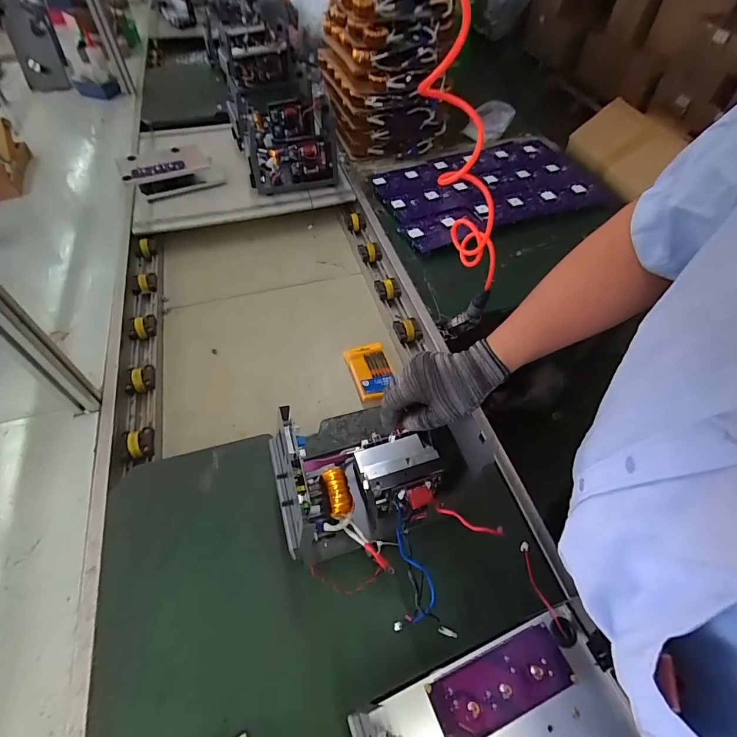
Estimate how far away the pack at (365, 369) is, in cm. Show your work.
Opposite edges: (359, 346), (380, 399)
True size: about 12.1 cm
Size in pixels = sqrt((380 - 359)^2 + (399 - 346)^2) = 57 px
Focal length: about 410 px
Depth = focal length * true size / size in pixels = 410 * 12.1 / 57 = 87.0 cm
